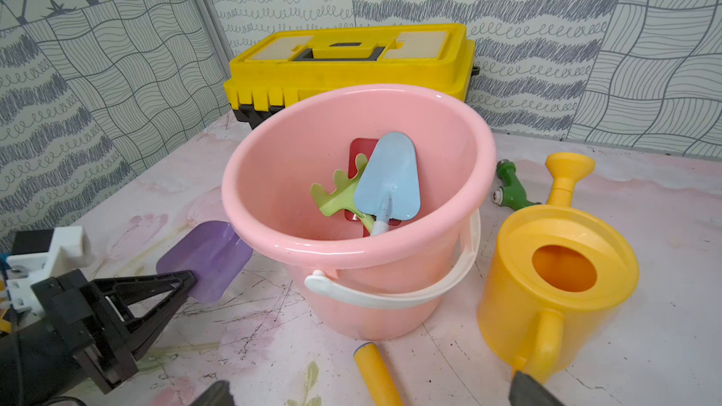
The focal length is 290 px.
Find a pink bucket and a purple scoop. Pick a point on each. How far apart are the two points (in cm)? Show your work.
Pink bucket: pixel (374, 283), depth ≈ 19.8 cm
Purple scoop: pixel (210, 252), depth ≈ 32.0 cm
Difference across the image ≈ 17.5 cm
Depth difference = 32.0 - 19.8 = 12.2 cm
Straight-line distance = sqrt(difference across the image^2 + depth difference^2) = sqrt(17.5^2 + 12.2^2) = 21.3 cm
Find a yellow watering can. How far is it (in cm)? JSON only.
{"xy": [564, 270], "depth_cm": 23.8}
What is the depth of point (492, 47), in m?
0.500
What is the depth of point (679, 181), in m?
0.420
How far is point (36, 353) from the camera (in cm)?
21.3
